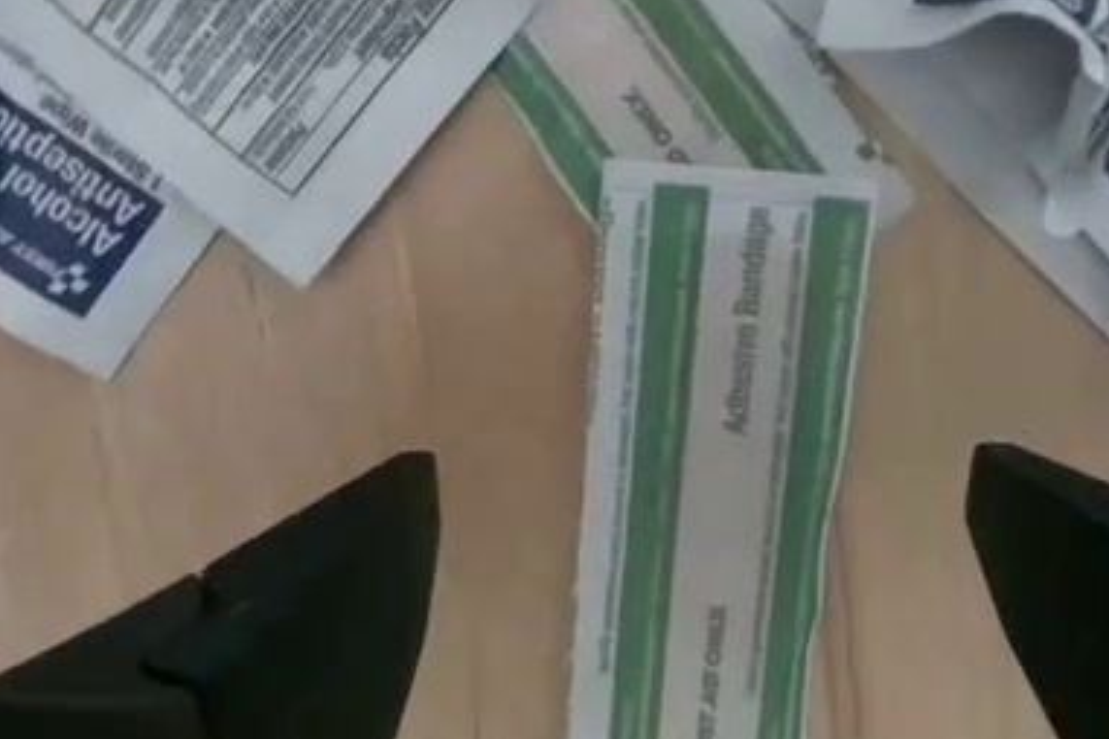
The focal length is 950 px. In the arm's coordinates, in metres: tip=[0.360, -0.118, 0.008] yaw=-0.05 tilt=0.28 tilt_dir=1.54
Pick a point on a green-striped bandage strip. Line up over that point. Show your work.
Green-striped bandage strip: pixel (711, 496)
Spot straight below the gripper: (692, 463)
Offset right in the picture ~ 0.003 m
Offset up in the picture ~ -0.004 m
Picture right, in the arm's axes = (cos(yaw), sin(yaw)) = (cos(-0.05), sin(-0.05)) = (0.999, -0.050)
Picture up, in the arm's axes = (-sin(yaw), cos(yaw)) = (0.050, 0.999)
Move = offset right * picture right + offset up * picture up = 0.003 * (0.999, -0.050) + (-0.004) * (0.050, 0.999) = (0.003, -0.004) m
Goal = tip + move = (0.360, -0.118) + (0.003, -0.004) = (0.363, -0.122) m
Length of the move = sqrt(0.003**2 + (-0.004)**2) = 0.005 m
Lined up before moving (within 0.02 m)? 0.005 < 0.02, so yes
